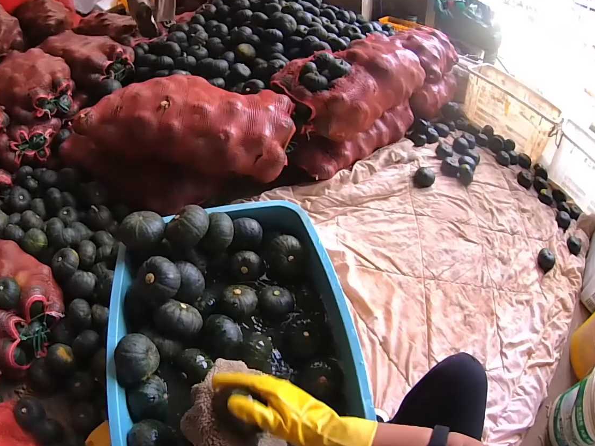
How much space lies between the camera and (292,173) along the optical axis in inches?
48.90

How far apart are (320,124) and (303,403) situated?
0.984m

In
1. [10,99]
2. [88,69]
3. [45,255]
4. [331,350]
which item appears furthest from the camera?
[88,69]

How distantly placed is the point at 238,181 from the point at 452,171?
0.971m

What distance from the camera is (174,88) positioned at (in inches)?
40.27

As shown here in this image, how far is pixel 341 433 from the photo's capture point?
35.8 centimetres

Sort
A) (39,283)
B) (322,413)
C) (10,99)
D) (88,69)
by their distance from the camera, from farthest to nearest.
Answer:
(88,69) → (10,99) → (39,283) → (322,413)

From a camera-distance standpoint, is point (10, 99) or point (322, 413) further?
point (10, 99)

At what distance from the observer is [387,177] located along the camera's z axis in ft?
4.313

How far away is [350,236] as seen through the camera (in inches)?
44.71

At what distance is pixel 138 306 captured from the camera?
0.577 m

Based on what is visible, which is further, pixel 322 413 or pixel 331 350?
pixel 331 350

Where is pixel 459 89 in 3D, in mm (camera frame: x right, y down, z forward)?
(1095, -856, 1839)

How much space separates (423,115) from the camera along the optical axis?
1.551 meters

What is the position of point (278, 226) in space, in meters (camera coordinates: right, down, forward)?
(-0.043, 0.008, 0.761)

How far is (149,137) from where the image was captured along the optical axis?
976 mm

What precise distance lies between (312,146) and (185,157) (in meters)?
0.494

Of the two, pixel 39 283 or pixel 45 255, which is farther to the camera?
pixel 45 255

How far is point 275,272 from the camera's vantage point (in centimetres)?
73.0

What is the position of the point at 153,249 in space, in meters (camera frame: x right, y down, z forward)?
(-0.302, 0.055, 0.644)

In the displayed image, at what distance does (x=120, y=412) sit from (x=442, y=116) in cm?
183.8

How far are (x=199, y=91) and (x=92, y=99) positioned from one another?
2.121 ft

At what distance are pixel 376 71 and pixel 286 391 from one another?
3.816 ft
